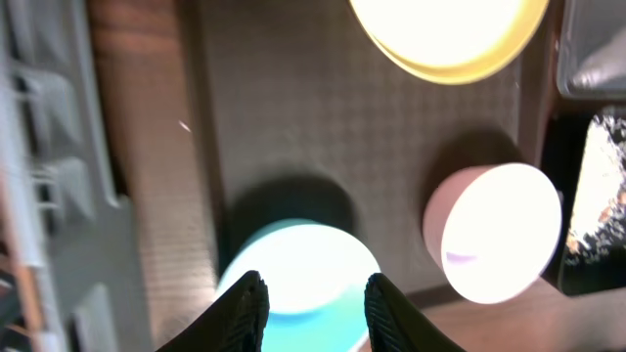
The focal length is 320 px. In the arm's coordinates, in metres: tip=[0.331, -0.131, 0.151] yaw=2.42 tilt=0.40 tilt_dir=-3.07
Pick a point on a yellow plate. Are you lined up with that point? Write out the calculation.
Yellow plate: at (451, 39)
Where the gripper would land: (255, 185)
Gap right in the picture ≈ 0.161 m
Gap up in the picture ≈ 0.118 m
Picture right, in the arm's axes = (cos(yaw), sin(yaw)) = (cos(2.42), sin(2.42)) = (-0.751, 0.661)
Picture up, in the arm's axes = (-sin(yaw), cos(yaw)) = (-0.661, -0.751)
Move = gap right * picture right + gap up * picture up = 0.161 * (-0.751, 0.661) + 0.118 * (-0.661, -0.751) = (-0.199, 0.018) m
Goal = tip + move = (0.331, -0.131) + (-0.199, 0.018) = (0.132, -0.113) m
Length of the move = sqrt((-0.199)^2 + 0.018^2) = 0.200 m
Lined up (within 0.02 m)? 0.200 >= 0.02, so no
